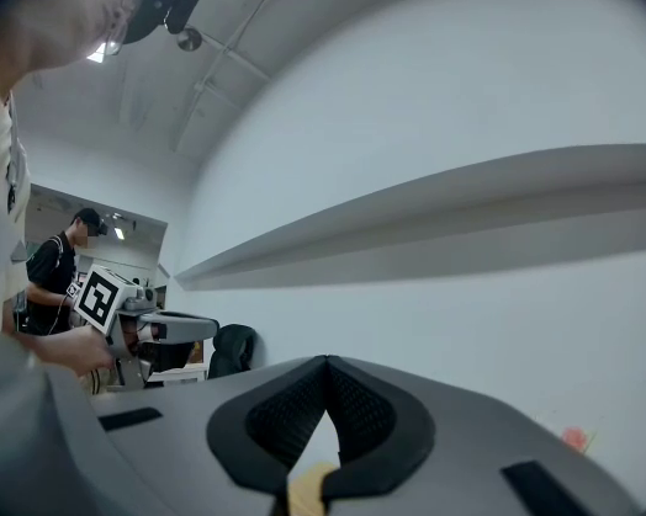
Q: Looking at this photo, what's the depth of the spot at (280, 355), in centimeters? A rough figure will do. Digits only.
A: 71
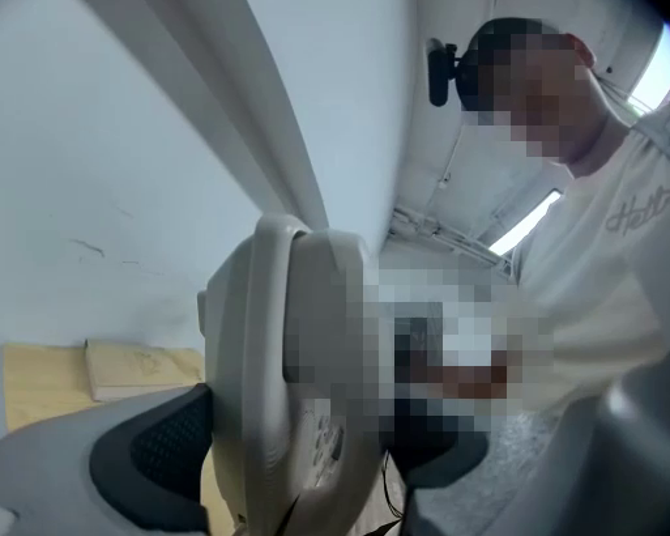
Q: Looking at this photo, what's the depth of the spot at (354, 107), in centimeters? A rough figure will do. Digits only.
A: 67
